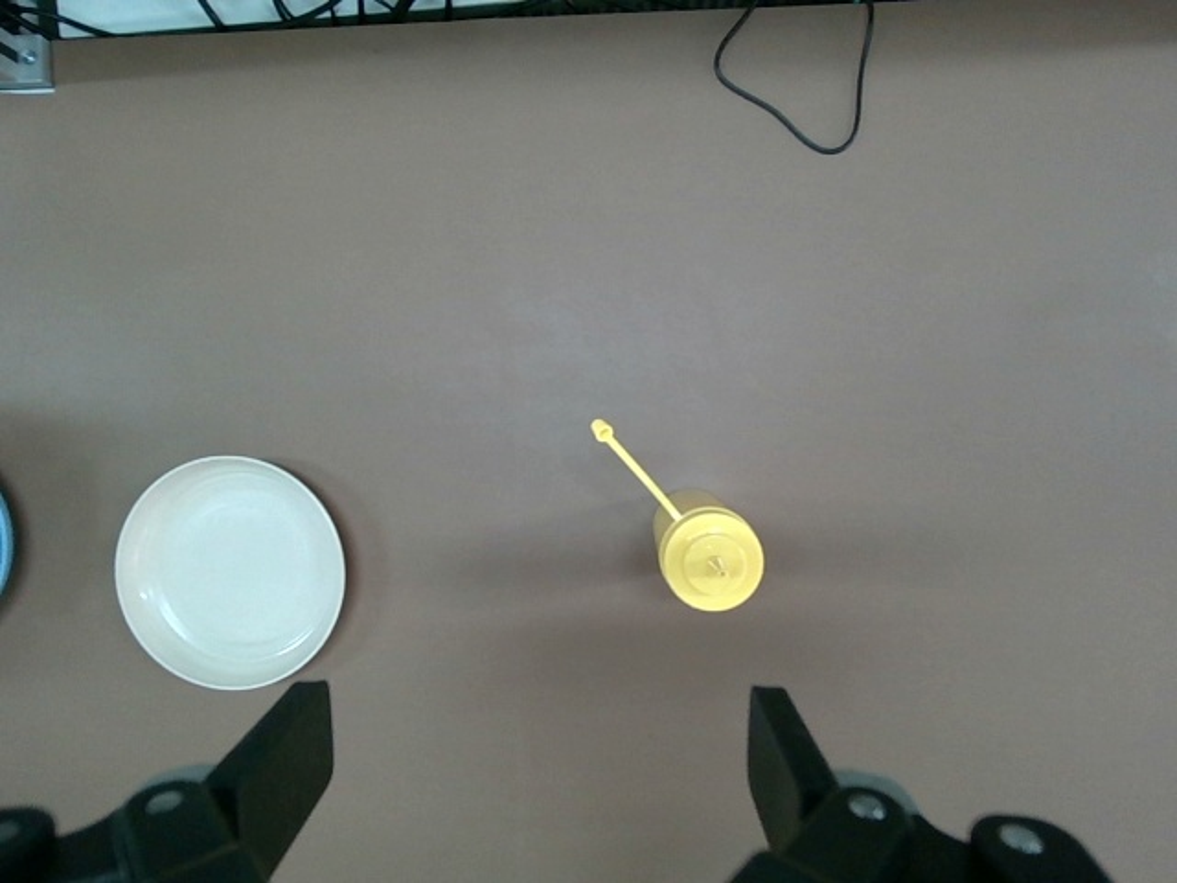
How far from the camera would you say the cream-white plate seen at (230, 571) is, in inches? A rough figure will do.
~24 in.
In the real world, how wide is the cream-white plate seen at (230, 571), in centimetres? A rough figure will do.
~20 cm.
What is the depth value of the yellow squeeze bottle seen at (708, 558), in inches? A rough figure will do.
~17 in.
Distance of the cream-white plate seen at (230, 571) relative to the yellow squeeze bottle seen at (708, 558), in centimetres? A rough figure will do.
~43 cm.
